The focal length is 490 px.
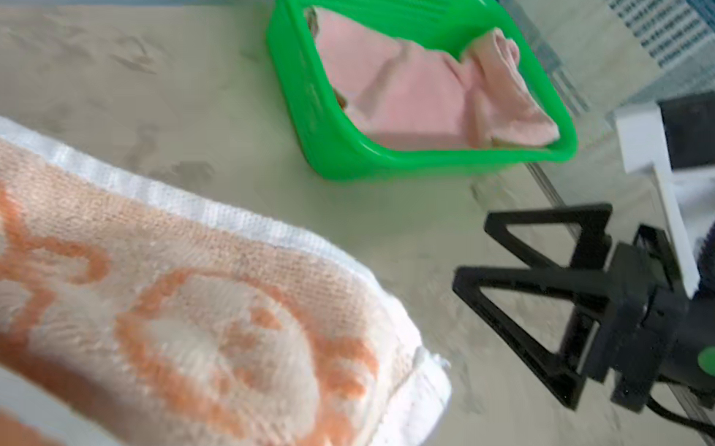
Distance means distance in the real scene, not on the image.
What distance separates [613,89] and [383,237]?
0.397m

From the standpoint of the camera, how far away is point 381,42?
61.5 cm

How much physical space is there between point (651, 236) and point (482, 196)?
0.312 m

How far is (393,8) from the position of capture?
617 mm

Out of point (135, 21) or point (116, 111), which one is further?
point (135, 21)

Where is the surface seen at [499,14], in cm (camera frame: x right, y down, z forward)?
(18.8, -26.6, 67.0)

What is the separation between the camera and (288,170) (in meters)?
0.474

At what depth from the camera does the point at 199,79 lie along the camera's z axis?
45.7 cm

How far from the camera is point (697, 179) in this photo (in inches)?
10.44

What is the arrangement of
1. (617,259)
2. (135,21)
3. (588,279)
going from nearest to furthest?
1. (588,279)
2. (617,259)
3. (135,21)

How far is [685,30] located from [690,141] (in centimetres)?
44.9

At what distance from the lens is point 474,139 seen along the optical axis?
2.050 ft

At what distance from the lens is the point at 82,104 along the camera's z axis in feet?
1.234

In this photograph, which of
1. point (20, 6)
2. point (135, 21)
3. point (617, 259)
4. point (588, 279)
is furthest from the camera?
point (135, 21)

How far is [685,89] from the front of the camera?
62.8 cm

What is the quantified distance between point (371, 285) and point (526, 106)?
0.545 m

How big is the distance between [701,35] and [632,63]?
7.4 cm

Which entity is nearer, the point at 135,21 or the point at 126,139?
the point at 126,139

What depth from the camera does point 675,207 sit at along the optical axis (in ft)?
0.886

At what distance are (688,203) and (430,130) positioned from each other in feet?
1.148

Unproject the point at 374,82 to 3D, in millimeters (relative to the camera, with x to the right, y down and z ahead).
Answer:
(17, -156, 572)

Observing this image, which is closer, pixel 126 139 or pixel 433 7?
pixel 126 139

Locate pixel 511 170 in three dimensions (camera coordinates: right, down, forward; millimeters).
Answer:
(205, -71, 702)
